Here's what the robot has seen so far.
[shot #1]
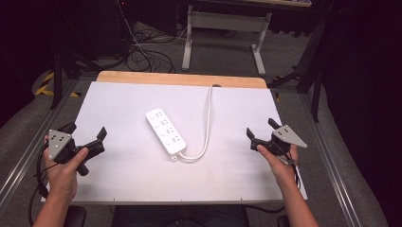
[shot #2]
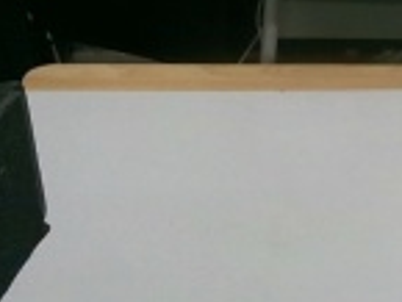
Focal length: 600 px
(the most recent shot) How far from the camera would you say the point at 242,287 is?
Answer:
27.1 cm
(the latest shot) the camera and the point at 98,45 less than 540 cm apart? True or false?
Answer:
true
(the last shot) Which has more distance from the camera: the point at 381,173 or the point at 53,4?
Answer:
the point at 53,4
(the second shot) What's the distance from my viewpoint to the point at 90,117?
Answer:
41.3 cm
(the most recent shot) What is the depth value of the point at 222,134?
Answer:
39.5 cm
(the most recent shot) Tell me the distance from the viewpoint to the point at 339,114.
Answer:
42.1 cm
